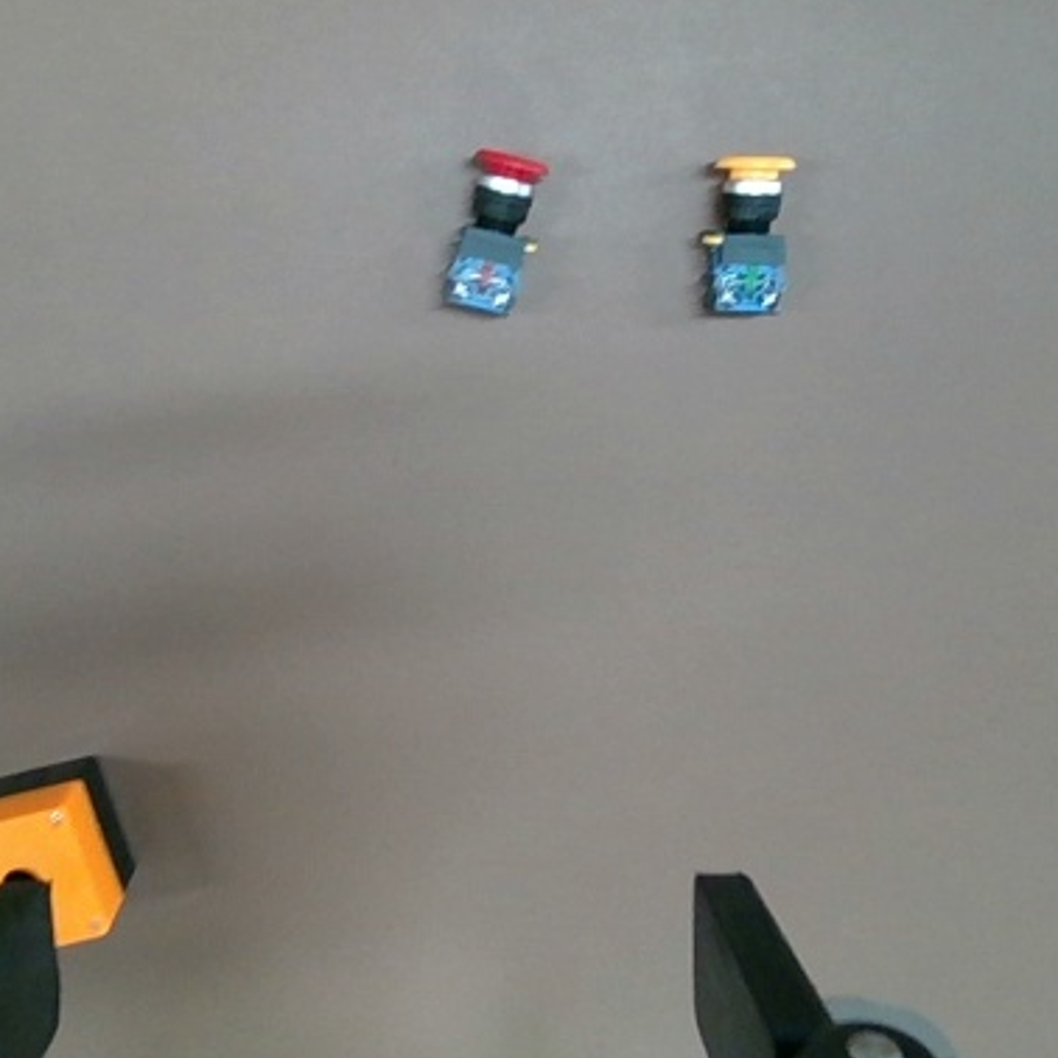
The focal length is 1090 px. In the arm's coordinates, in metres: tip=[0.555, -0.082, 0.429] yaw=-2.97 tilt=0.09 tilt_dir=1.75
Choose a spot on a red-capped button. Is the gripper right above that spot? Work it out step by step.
Red-capped button: pixel (499, 236)
Spot straight below the gripper: (416, 452)
Error right in the image: about 0.044 m
Error up in the image: about 0.111 m
Image right, in the arm's axes = (cos(yaw), sin(yaw)) = (cos(-2.97), sin(-2.97)) = (-0.985, -0.171)
Image up, in the arm's axes = (-sin(yaw), cos(yaw)) = (0.171, -0.985)
Move = error right * image right + error up * image up = 0.044 * (-0.985, -0.171) + 0.111 * (0.171, -0.985) = (-0.024, -0.117) m
Goal = tip + move = (0.555, -0.082) + (-0.024, -0.117) = (0.531, -0.199) m
Distance to move = sqrt((-0.024)^2 + (-0.117)^2) = 0.119 m
Lined up (within 0.02 m)? 0.119 >= 0.02, so no
